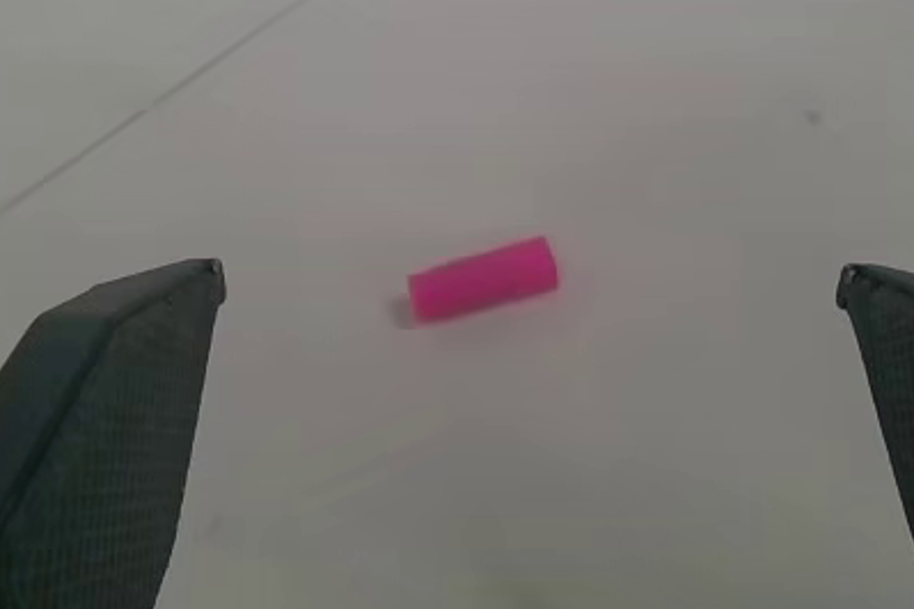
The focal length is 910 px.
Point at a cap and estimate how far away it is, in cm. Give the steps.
Location: (484, 275)
Edges: (411, 302), (554, 261)
Span in the image = √((554 − 411)² + (302 − 261)²) = 149 px
True span ≈ 3.1 cm
Distance = focal length × true span ÷ span in the image = 910 × 3.1 ÷ 149 = 18.9 cm
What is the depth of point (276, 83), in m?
0.256
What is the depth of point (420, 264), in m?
0.202
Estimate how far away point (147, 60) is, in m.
0.272
